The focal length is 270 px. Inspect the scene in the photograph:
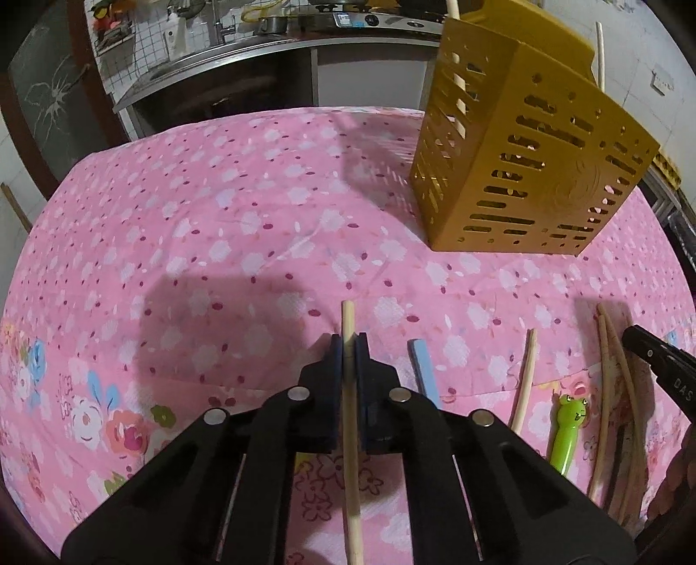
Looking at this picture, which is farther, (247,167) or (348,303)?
(247,167)

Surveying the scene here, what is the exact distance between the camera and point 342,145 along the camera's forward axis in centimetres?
21.0

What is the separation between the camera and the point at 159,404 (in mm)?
102

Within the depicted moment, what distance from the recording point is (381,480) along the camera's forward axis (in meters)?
0.09

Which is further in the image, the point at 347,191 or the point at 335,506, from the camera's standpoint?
the point at 347,191

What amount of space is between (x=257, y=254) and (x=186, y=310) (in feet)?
0.17

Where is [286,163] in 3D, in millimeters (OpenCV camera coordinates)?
(-48, -90, 195)

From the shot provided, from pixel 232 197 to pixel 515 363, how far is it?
21.1 centimetres

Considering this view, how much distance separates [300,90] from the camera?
77.9cm

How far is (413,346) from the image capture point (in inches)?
5.01

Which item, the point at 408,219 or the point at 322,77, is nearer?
the point at 408,219

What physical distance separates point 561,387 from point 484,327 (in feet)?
0.23

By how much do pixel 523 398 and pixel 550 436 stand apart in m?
0.04

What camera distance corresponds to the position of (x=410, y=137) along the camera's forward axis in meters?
0.22

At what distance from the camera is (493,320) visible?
0.447 feet

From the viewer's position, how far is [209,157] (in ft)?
0.66

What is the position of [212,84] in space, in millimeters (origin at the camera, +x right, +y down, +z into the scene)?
(-418, -594, 592)

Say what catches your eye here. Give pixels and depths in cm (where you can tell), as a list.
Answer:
- blue utensil (424, 370): 12.1 cm
- pink floral cloth (217, 226): 16.1 cm
- pale wooden chopstick (352, 478): 9.2 cm
- loose chopstick (524, 383): 11.5 cm
- green frog-headed utensil (568, 430)
- yellow slotted utensil holder (522, 165): 10.1 cm
